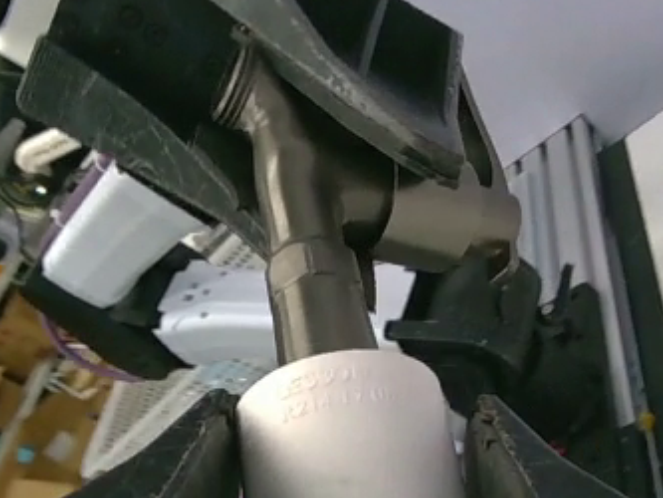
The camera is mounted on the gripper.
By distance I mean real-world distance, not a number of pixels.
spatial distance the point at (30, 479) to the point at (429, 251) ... 3504 mm
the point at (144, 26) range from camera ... 220 mm
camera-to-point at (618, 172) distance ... 630 mm
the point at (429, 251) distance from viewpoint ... 185 mm
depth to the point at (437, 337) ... 421 mm
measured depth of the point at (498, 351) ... 413 mm
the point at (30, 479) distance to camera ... 3291 mm
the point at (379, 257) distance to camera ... 187 mm
